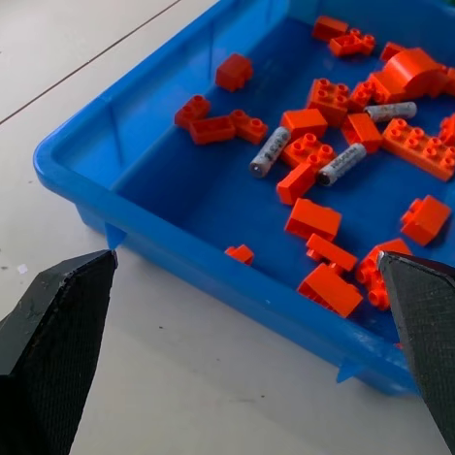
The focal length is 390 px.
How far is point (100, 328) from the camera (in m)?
0.09
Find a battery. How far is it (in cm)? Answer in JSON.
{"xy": [275, 145], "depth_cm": 26.8}
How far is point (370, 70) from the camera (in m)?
0.36
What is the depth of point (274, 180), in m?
0.27
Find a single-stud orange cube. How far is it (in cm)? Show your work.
Position in the image: (425, 217)
Opposite edges: (409, 208), (440, 229)
Apparent size = √((440 − 409)² + (229 − 208)²) = 37 px
Actual size ≈ 2.5 cm
Depth = focal length × actual size ÷ apparent size = 390 × 2.5 ÷ 37 = 26.4 cm
